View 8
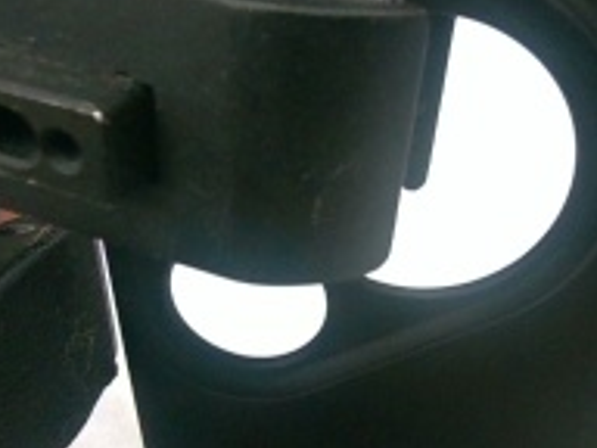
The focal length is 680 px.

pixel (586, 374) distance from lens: 0.074m
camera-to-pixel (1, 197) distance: 0.059m
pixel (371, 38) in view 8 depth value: 0.045m
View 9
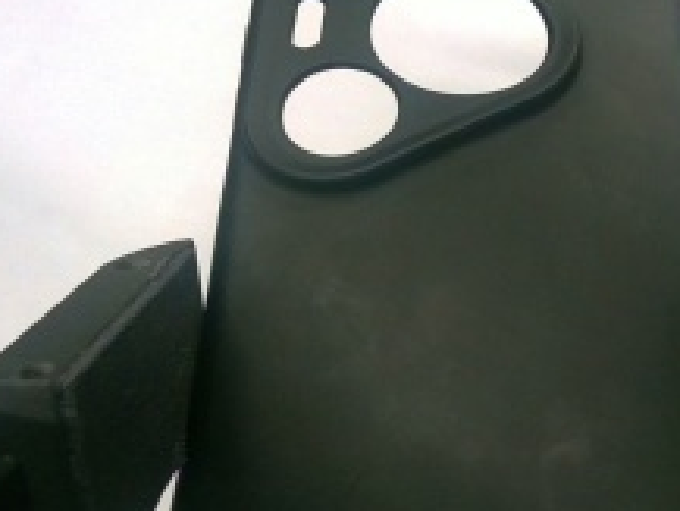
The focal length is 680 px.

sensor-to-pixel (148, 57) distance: 0.296m
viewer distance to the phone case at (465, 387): 0.084m
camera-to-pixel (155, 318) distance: 0.083m
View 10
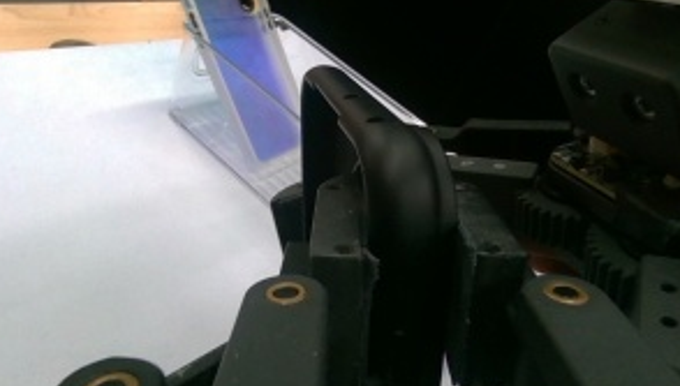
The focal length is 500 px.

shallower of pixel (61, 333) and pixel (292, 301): Pixel (292, 301)
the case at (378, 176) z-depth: 0.090m
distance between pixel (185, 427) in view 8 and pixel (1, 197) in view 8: 0.042m
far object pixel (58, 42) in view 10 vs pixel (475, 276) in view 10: Pixel (58, 42) in view 10
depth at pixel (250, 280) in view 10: 0.296m
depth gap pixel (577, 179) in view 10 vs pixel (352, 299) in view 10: 0.052m
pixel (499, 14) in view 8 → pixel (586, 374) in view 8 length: 0.042m
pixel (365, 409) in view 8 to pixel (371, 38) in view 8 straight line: 0.050m
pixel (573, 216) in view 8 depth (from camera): 0.068m
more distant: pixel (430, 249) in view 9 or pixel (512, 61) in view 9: Pixel (512, 61) in view 9
